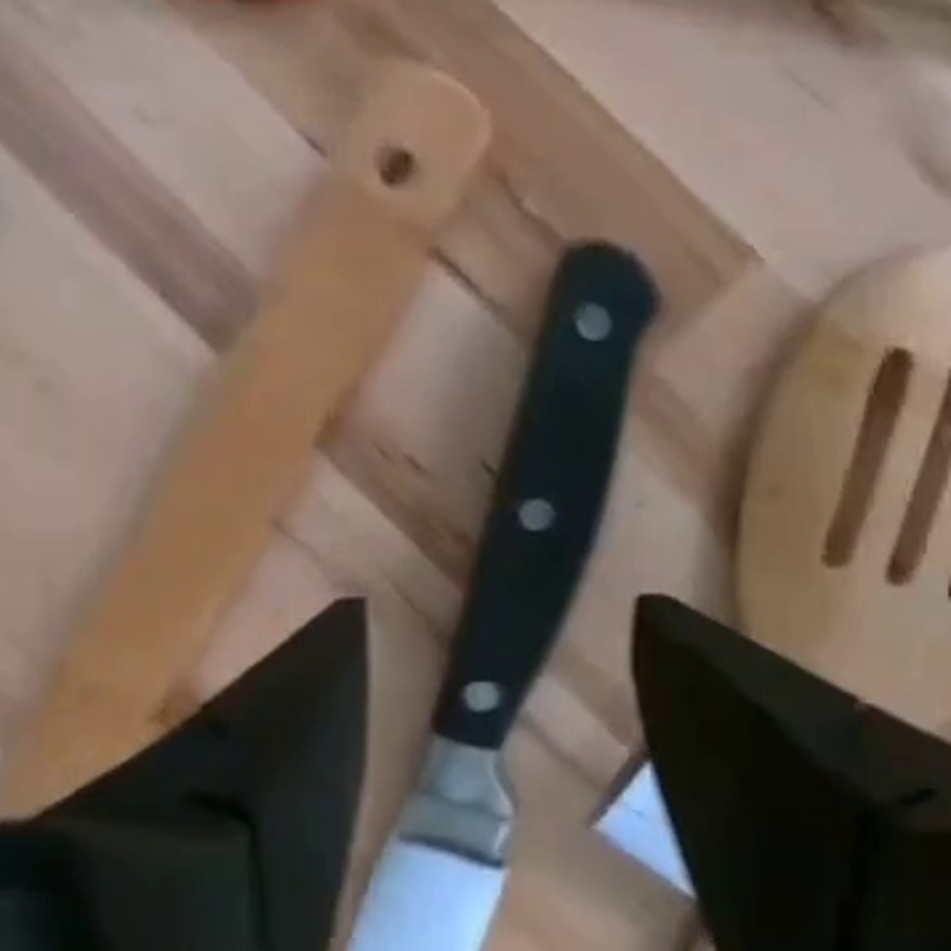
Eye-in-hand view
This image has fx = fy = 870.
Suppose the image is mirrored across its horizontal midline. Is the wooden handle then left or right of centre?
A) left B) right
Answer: A) left
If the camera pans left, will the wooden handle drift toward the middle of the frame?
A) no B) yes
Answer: B) yes
